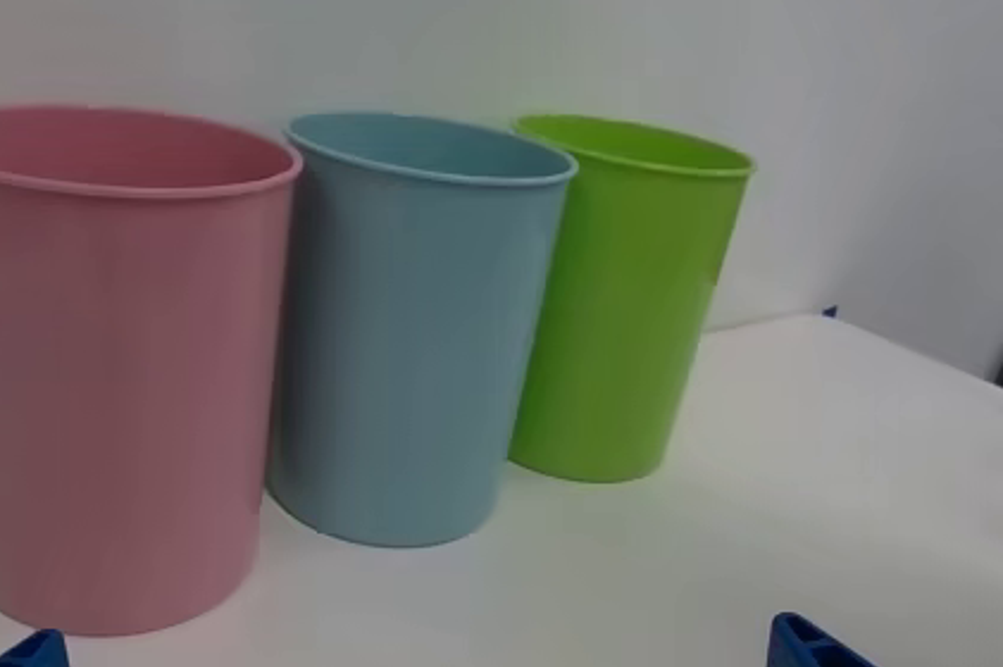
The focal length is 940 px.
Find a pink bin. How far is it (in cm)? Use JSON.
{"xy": [110, 329], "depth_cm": 38.2}
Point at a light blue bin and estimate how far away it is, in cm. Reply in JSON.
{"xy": [413, 298], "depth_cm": 48.1}
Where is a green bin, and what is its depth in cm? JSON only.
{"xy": [644, 241], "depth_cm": 57.3}
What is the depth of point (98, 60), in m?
0.49
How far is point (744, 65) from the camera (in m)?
0.79
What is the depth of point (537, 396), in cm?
62.8
